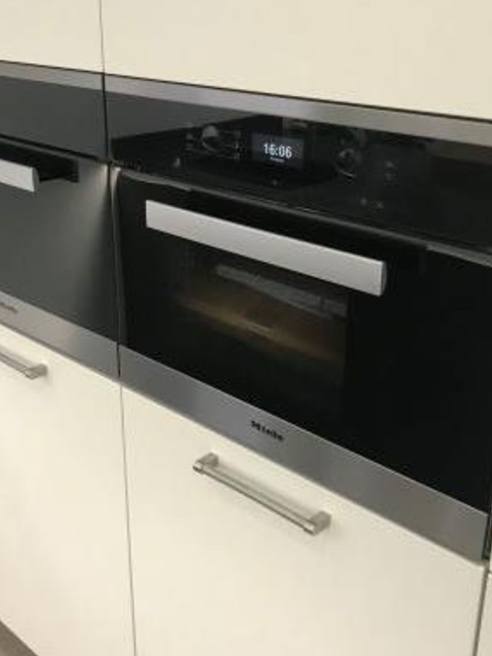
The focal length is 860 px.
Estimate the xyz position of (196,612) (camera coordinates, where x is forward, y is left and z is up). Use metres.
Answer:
(1.30, 0.07, -0.43)

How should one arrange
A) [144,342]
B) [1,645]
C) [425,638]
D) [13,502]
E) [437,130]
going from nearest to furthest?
[437,130], [425,638], [144,342], [13,502], [1,645]

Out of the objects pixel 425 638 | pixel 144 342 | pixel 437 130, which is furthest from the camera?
pixel 144 342

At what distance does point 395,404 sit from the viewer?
93 cm

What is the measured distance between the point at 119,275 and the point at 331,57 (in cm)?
49

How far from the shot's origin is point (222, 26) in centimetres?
94

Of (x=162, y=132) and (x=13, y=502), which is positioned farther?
(x=13, y=502)

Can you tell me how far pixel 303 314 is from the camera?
102cm

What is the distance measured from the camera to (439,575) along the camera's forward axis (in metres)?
0.94

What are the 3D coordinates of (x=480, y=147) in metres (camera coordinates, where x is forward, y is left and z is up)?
(0.77, -0.21, 0.16)

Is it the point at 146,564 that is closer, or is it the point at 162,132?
the point at 162,132

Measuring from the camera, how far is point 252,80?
3.06 feet

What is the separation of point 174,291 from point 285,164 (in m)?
0.28

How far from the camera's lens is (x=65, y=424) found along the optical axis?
55.4 inches

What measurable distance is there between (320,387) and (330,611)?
0.95 ft

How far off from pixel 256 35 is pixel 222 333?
0.39m

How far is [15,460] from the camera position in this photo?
5.18 ft

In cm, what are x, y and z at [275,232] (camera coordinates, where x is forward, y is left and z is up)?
(97, -3, 11)

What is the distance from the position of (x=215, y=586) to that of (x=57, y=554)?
449 millimetres

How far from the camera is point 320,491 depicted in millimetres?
1035

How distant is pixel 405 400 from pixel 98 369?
549mm

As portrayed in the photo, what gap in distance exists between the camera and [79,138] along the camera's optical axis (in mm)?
1189
